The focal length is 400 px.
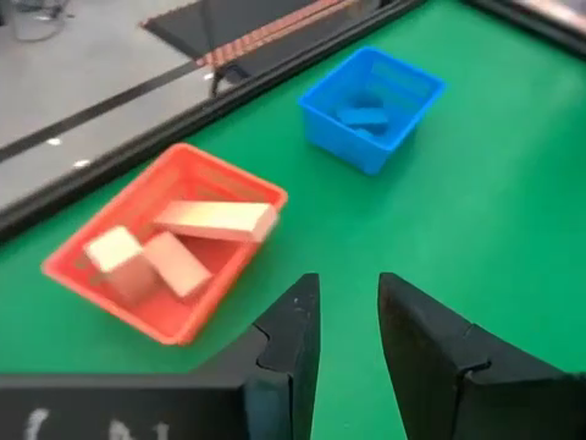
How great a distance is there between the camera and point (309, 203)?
1.316 feet

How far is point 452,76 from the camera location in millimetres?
533

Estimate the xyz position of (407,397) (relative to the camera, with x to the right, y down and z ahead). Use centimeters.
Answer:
(2.6, 4.0, 8.7)

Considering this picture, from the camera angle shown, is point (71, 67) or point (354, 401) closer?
point (354, 401)

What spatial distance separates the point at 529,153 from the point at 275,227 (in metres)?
0.321

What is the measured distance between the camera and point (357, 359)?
0.313 meters

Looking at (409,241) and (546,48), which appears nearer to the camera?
(409,241)

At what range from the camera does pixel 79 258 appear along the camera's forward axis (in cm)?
31.0

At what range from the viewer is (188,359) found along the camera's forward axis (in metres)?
0.310

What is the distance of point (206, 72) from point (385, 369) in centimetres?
182.2

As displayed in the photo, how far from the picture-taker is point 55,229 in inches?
14.73

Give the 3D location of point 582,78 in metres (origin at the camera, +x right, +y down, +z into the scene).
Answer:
(0.422, -0.205, 0.546)

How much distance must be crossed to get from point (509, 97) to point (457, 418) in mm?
562

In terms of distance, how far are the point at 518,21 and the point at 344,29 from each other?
11.75 inches

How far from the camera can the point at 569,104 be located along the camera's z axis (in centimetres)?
51.2

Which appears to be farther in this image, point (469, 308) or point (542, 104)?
point (542, 104)

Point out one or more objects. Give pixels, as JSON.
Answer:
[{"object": "red basket", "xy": [175, 320]}]

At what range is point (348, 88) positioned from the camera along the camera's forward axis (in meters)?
0.475
